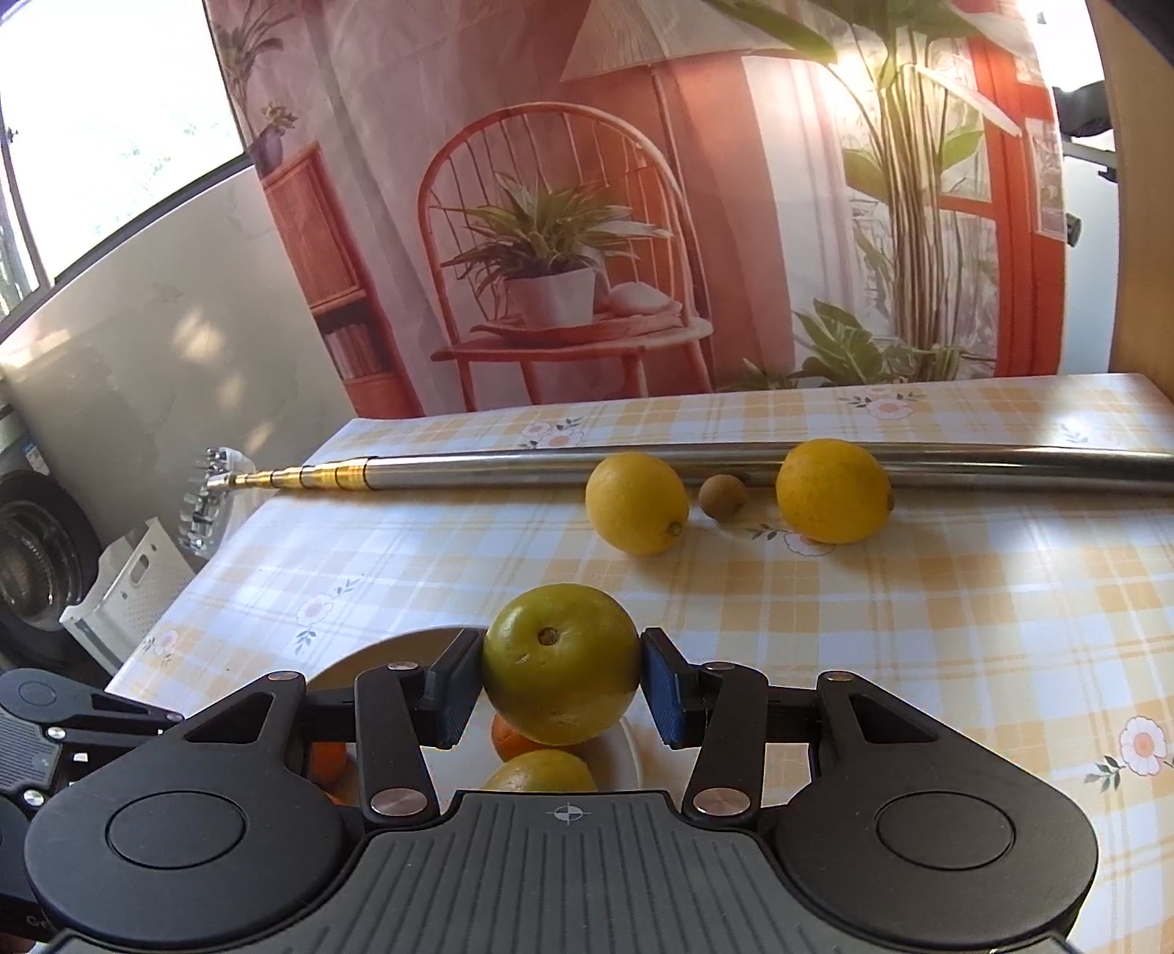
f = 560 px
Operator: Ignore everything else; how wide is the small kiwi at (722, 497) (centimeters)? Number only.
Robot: 2.9
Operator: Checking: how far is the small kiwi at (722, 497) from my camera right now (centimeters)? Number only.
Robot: 31.2
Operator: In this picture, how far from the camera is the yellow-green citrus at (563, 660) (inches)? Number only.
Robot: 5.0
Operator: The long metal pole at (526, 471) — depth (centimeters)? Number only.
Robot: 39.0
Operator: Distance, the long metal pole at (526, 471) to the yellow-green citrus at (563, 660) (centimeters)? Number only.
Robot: 27.1
